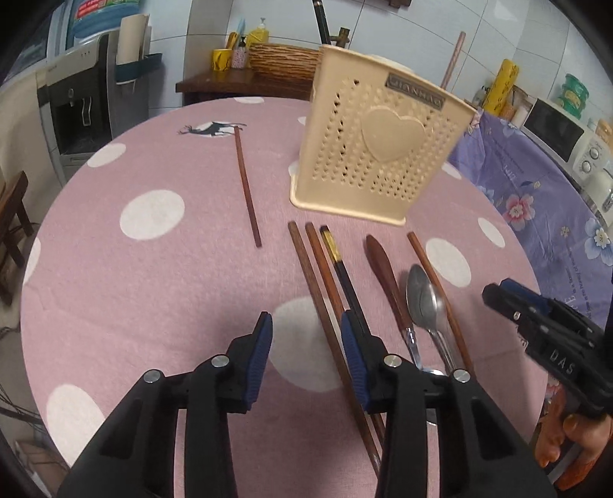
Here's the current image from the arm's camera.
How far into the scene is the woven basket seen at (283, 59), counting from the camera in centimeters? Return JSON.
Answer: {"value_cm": 53.8}
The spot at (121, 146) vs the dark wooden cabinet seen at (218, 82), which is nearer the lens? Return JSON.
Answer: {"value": "spot at (121, 146)"}
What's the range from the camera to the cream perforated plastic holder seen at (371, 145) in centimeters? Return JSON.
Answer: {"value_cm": 17.4}
